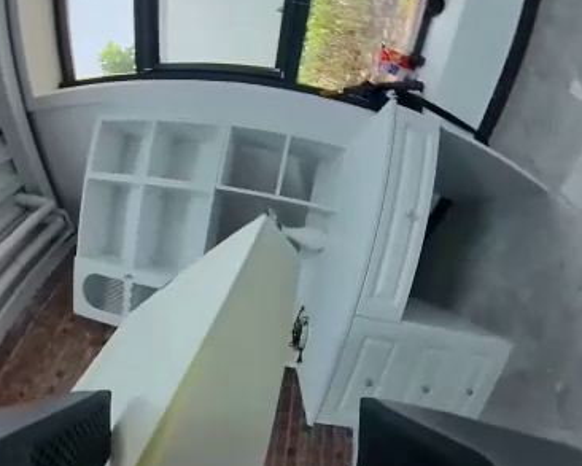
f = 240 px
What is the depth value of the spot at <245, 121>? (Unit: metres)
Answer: 1.153 m.
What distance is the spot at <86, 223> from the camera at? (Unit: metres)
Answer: 0.891 m.
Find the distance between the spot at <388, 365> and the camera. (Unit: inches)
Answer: 25.2 in.
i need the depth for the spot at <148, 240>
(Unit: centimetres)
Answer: 101.9 cm.
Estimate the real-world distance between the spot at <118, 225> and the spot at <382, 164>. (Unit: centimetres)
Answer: 125.3 cm.
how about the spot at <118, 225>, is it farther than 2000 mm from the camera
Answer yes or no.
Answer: No.
